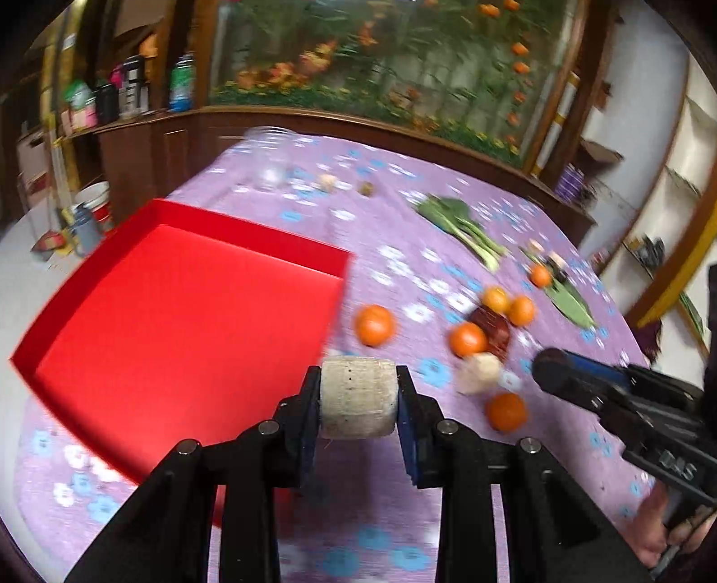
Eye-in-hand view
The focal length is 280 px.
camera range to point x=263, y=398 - 17 centimetres
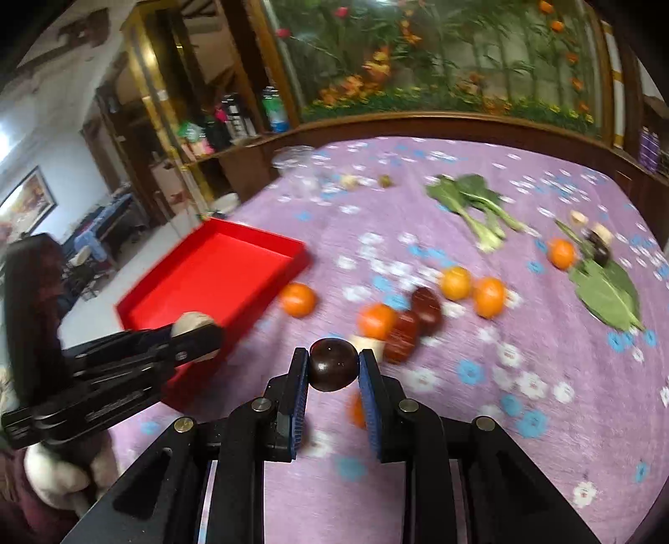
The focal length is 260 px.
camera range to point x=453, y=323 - 21 centimetres
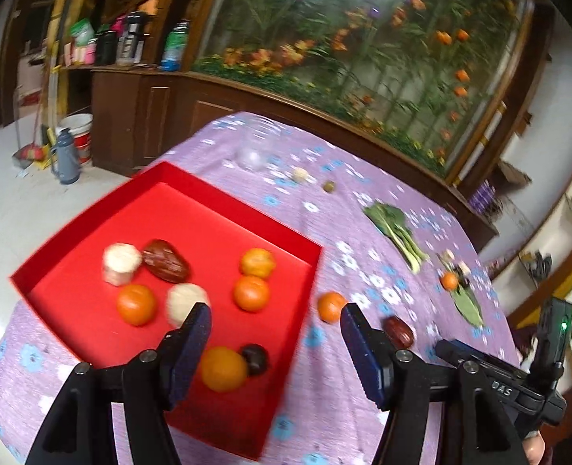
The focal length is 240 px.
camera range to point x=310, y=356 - 21 centimetres
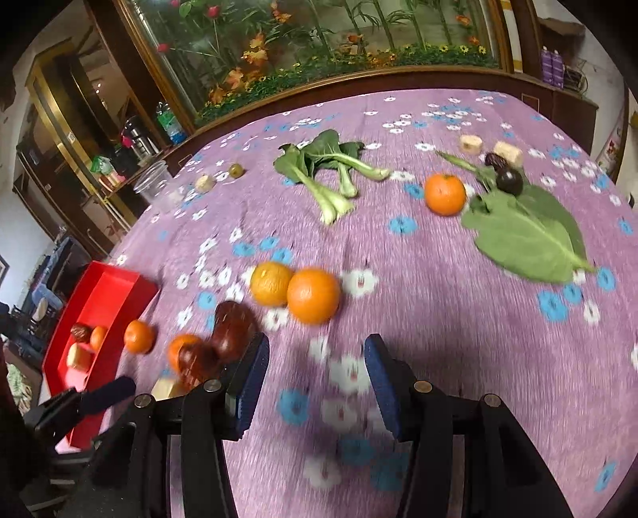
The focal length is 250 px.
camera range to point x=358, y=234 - 19 centimetres
